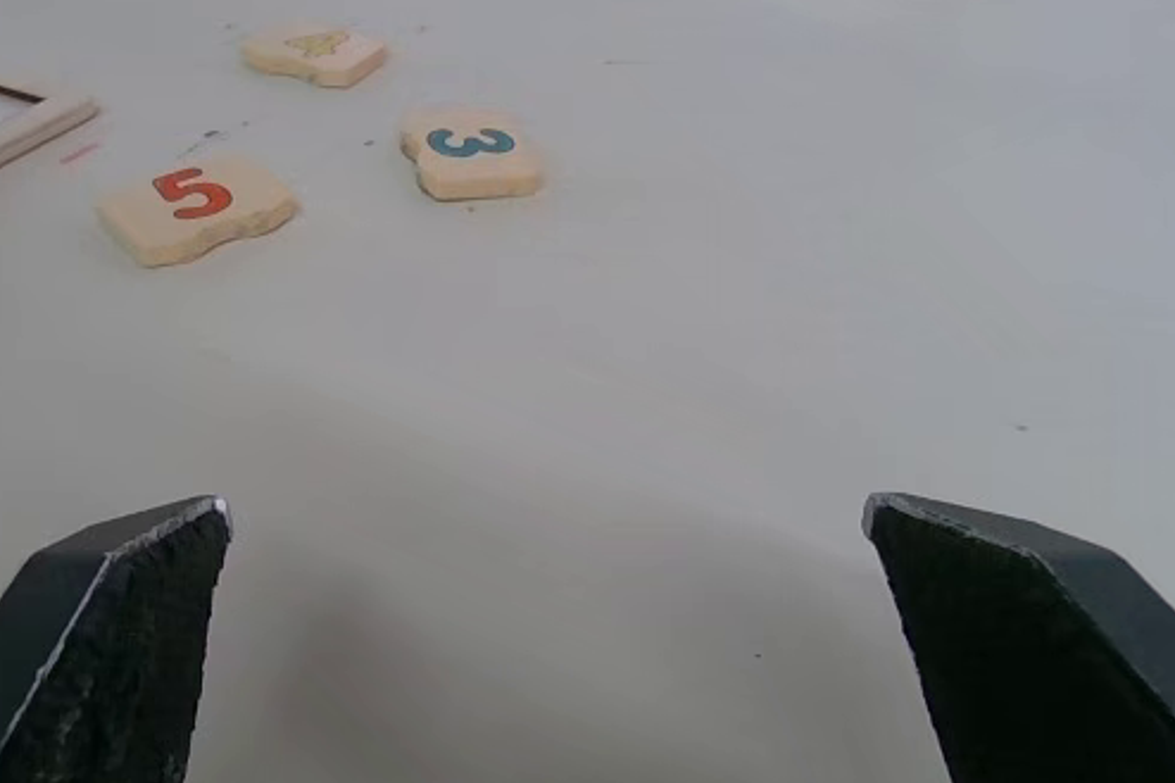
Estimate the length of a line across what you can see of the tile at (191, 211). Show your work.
Actual size ≈ 3.7 cm
Edges: (117, 238), (276, 181)
Size in the image = √((276 − 117)² + (238 − 181)²) = 169 px
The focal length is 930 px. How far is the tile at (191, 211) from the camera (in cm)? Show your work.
Depth = focal length × actual size / size in the image = 930 × 3.7 / 169 = 20.4 cm
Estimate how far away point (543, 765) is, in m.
0.112
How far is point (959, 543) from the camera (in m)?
0.083
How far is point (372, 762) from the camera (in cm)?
11.1
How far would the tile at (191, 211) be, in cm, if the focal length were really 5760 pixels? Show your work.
Depth = focal length × actual size / size in the image = 5760 × 3.7 / 169 = 126.1 cm
